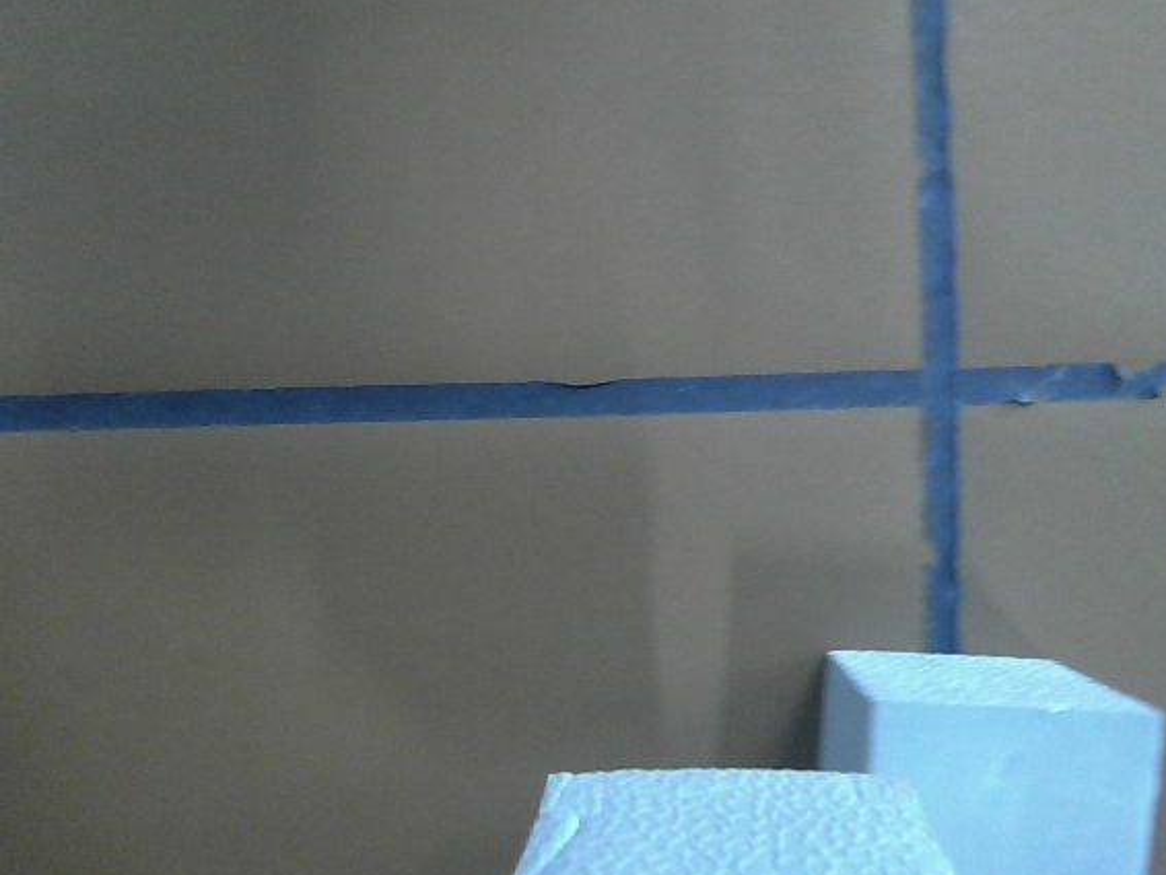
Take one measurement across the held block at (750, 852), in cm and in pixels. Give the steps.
Physical span ~ 6.6 cm
Endpoints: (524, 852), (944, 852)
Apparent span = 944 - 524 = 420 px
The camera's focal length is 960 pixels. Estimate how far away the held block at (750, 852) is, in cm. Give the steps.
Depth = focal length * physical span / apparent span = 960 * 6.6 / 420 = 15.1 cm
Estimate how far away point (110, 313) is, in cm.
25.5
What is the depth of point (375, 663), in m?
0.252
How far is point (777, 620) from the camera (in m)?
0.251
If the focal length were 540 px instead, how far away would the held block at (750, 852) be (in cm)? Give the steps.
Depth = focal length * physical span / apparent span = 540 * 6.6 / 420 = 8.5 cm
